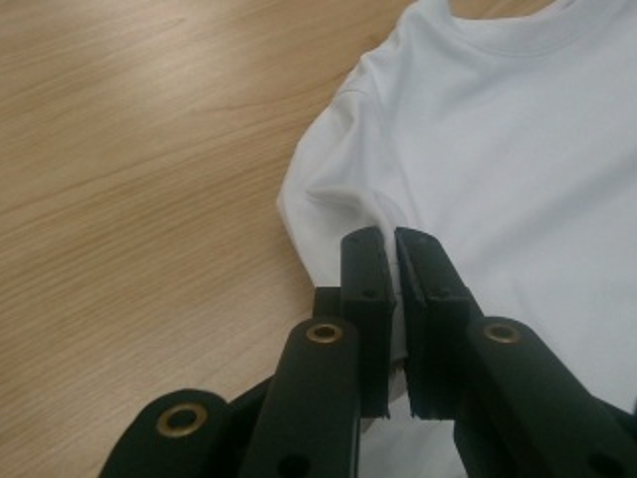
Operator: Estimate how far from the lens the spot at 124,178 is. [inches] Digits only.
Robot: 6.7
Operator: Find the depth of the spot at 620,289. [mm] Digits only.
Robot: 149
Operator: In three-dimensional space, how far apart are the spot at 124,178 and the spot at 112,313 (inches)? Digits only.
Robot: 2.1
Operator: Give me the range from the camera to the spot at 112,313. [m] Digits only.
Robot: 0.144
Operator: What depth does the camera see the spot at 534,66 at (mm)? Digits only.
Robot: 198
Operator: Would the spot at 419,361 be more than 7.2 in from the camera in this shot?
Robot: No
